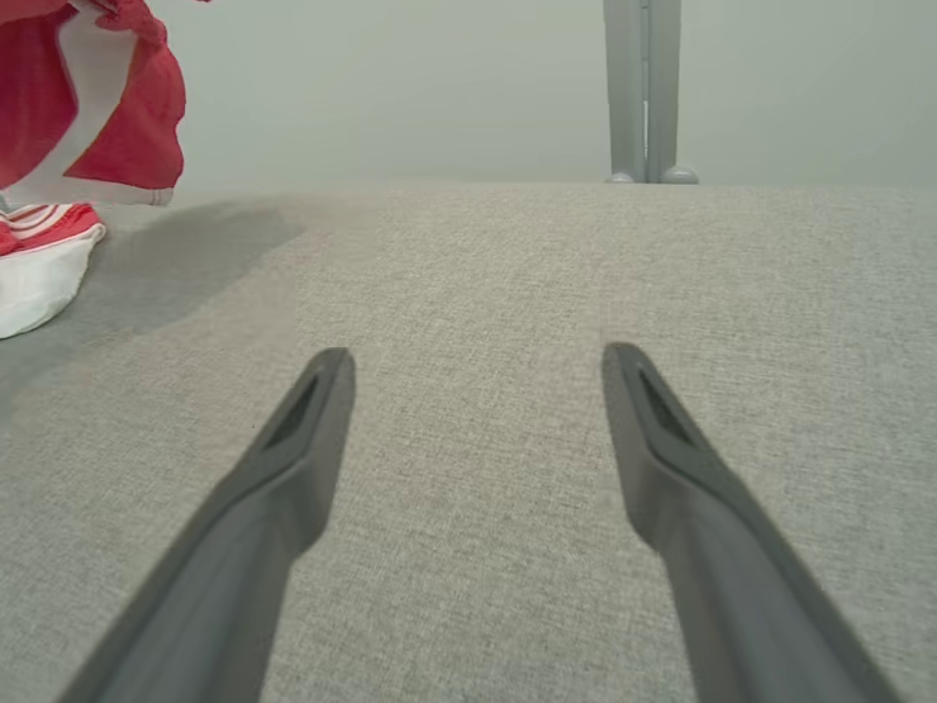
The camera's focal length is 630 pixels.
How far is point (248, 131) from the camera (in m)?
0.893
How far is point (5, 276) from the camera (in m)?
0.410
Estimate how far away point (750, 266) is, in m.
0.284
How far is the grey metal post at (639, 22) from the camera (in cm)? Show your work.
Physical span ~ 7.5 cm
Opposite edges: (604, 24), (682, 20)
Apparent span = sqrt((682 - 604)**2 + (24 - 20)**2) = 78 px
Depth = focal length * physical span / apparent span = 630 * 7.5 / 78 = 60.6 cm
